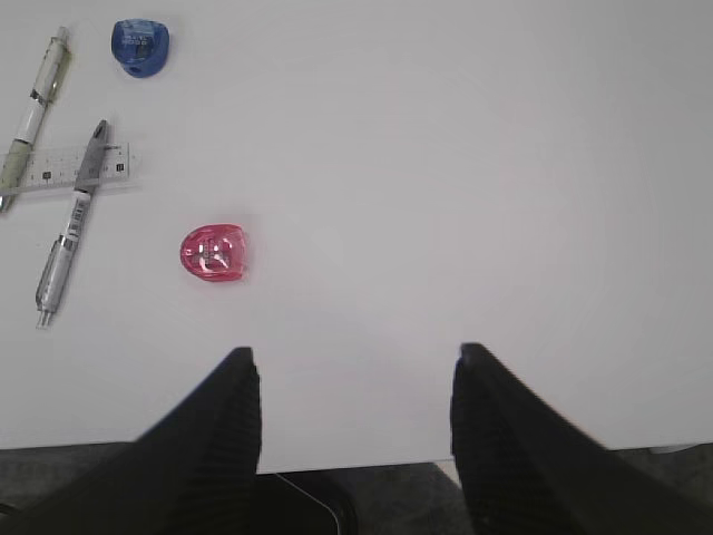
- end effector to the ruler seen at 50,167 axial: 28 centimeters
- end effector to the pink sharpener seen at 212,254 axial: 23 centimeters
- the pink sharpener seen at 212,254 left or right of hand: left
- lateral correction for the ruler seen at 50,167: left
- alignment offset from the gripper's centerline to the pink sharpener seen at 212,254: left: 9 centimeters, down: 8 centimeters
